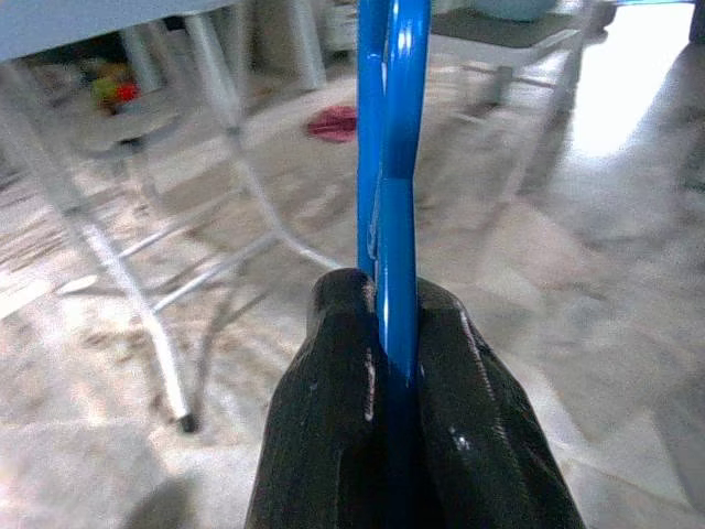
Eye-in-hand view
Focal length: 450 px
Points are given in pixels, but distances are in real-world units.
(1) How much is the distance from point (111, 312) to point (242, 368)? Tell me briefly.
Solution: The estimated distance from point (242, 368) to point (111, 312) is 380 mm.
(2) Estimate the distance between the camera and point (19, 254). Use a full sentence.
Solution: Relative to the camera, point (19, 254) sits at a depth of 1219 mm.
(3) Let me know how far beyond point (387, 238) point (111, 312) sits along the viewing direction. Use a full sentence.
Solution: Taking point (387, 238) as the reference, point (111, 312) is farther away by 972 mm.
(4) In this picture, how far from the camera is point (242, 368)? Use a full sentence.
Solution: The estimated depth of point (242, 368) from the camera is 915 mm.
